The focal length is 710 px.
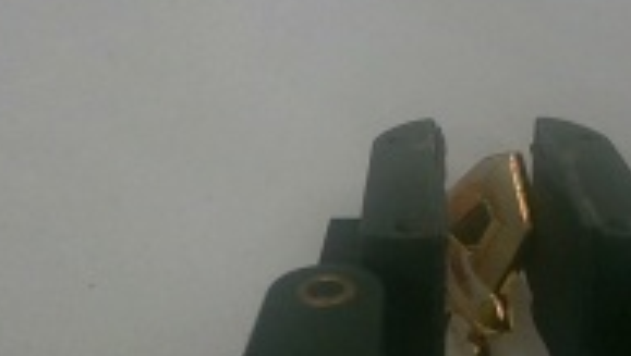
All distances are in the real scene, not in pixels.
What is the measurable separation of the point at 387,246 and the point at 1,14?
0.128m

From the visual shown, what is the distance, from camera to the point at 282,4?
156 mm

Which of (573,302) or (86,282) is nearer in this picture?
(573,302)

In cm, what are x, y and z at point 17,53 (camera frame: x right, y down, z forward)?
(-6.2, -2.6, 16.4)

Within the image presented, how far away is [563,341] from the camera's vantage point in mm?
81

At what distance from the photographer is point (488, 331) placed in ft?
0.321

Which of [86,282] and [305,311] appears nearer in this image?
[305,311]

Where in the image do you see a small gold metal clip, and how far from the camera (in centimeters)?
[485,236], 9.8 centimeters

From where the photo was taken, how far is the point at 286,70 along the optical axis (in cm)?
14.7

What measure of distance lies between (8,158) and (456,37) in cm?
9.2

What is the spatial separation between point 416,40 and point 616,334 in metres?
0.084

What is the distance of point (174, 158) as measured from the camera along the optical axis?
0.141 metres

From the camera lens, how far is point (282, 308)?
7.2 cm

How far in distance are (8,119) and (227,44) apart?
0.046m

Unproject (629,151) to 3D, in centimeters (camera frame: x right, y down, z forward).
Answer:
(5.7, -0.5, 12.2)

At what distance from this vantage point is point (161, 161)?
14.2 centimetres

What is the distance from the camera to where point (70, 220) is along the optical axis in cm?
14.0
